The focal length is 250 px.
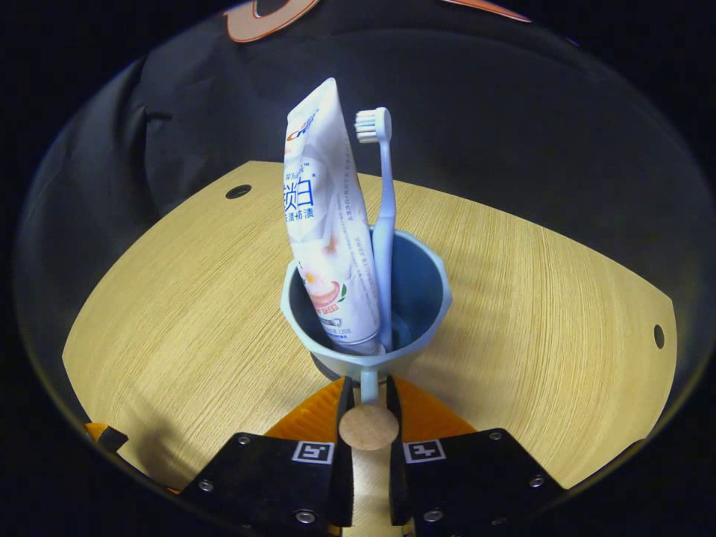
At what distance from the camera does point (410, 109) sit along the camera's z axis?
30.3 centimetres

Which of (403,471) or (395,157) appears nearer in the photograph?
(403,471)

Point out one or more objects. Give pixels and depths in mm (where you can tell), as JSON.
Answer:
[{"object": "toothbrush", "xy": [384, 224], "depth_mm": 124}, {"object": "round wooden knob", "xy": [368, 427], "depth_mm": 75}, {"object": "blue cup", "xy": [419, 300]}, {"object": "toothpaste", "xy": [327, 224]}]

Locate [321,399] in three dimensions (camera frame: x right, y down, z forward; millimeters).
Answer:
(-18, 70, 101)

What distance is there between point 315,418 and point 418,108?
42.6 centimetres

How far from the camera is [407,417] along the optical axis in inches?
3.25

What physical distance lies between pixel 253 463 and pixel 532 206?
0.463 meters

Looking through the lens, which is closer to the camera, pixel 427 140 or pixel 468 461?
pixel 468 461

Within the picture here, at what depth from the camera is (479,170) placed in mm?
336

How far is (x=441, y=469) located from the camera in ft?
0.146

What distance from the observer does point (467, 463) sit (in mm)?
45

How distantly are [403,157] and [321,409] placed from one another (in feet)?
1.397

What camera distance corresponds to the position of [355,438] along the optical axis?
7.1 cm

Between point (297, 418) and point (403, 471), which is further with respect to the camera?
point (297, 418)

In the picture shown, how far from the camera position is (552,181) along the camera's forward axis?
0.888 ft

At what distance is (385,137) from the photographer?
4.38 inches

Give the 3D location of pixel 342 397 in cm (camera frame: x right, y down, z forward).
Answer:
(-0.7, 6.9, 10.3)

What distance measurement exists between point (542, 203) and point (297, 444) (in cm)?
45.2
